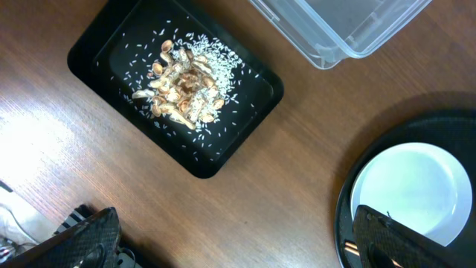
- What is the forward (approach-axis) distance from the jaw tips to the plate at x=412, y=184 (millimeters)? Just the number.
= 240
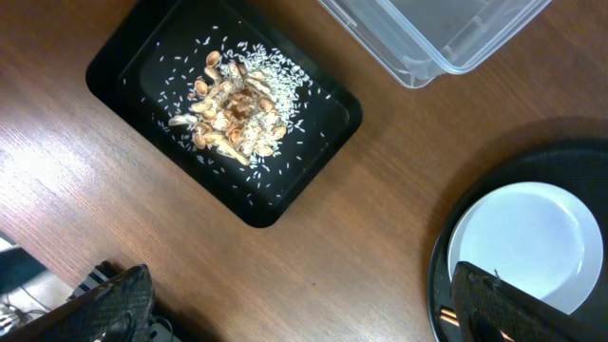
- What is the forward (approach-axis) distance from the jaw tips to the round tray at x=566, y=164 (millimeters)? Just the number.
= 273
